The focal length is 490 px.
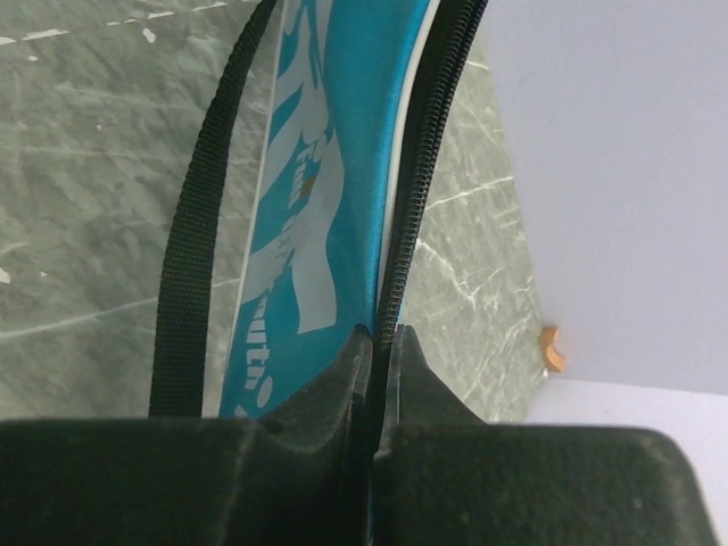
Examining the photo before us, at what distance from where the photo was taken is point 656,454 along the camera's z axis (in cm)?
3.1

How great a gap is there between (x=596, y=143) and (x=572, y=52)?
0.114 metres

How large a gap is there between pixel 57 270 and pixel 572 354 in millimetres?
738

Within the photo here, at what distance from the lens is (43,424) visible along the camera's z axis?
0.035 metres

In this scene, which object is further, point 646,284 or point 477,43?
point 646,284

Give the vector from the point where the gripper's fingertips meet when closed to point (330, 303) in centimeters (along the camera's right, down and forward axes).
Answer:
(-1.7, -0.9, 0.7)

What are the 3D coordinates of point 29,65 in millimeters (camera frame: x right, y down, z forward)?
(-148, -92, 229)

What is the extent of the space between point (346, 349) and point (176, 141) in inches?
8.47

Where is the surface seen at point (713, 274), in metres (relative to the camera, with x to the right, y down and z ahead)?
(0.451, 0.002, 0.596)

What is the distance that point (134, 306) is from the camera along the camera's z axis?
26.5 cm

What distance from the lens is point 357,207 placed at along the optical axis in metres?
0.149

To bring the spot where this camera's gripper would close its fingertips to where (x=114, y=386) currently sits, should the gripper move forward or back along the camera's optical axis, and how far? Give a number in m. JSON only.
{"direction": "forward", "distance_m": 0.108}

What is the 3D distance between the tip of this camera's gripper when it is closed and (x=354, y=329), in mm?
19

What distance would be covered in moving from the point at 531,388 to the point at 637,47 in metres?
0.483

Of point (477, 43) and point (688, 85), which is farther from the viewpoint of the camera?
point (477, 43)

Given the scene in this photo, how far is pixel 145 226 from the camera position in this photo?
0.270 meters

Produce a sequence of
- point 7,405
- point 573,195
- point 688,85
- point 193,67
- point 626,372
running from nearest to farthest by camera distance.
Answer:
point 7,405 < point 193,67 < point 688,85 < point 573,195 < point 626,372

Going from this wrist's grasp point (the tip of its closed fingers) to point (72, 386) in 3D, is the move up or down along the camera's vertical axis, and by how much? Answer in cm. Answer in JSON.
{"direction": "down", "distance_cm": 3.5}

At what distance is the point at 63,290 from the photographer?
23.9 cm

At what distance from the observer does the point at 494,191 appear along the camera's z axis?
62.9cm

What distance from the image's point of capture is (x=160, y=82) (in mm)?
277

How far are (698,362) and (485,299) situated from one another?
0.347 meters

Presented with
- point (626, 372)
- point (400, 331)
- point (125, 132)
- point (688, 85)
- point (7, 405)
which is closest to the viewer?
point (400, 331)

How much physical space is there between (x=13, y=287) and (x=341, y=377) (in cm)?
19.4

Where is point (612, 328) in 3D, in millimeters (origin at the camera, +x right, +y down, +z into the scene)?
(376, 84, 716)

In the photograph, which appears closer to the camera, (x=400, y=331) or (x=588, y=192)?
(x=400, y=331)

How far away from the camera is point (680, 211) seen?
580 millimetres
